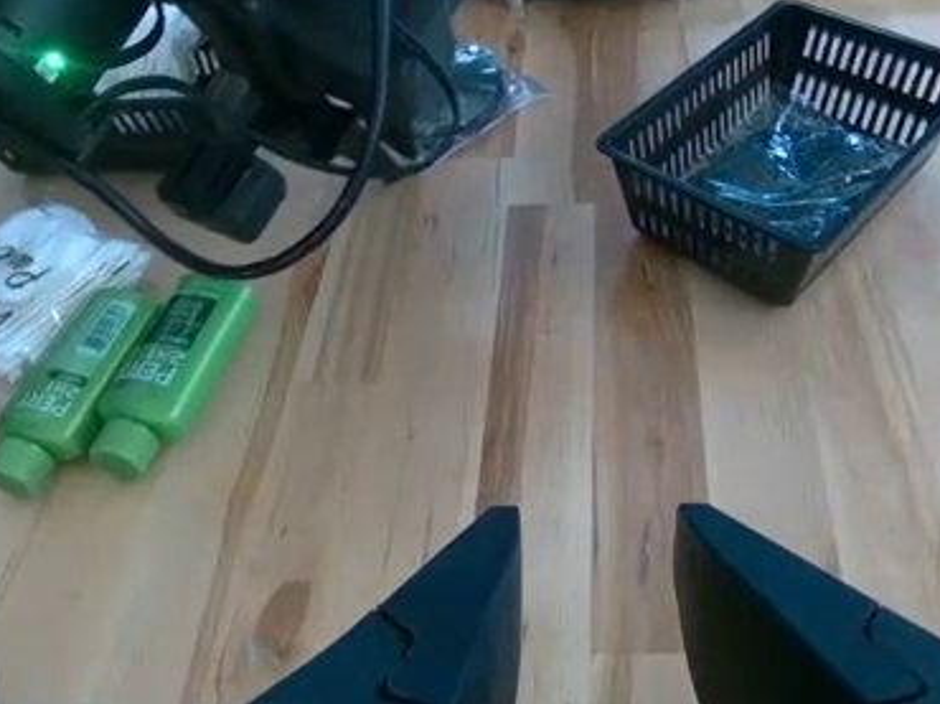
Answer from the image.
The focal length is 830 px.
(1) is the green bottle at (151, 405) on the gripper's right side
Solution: no
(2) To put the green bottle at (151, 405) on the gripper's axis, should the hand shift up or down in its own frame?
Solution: down
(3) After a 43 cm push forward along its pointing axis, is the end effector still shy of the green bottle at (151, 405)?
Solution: no
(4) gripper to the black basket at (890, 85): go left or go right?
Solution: right
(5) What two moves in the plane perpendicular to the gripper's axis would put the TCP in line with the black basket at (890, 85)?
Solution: 16.4 cm right, then 5.5 cm up
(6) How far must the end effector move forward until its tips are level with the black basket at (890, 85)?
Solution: 33.4 cm
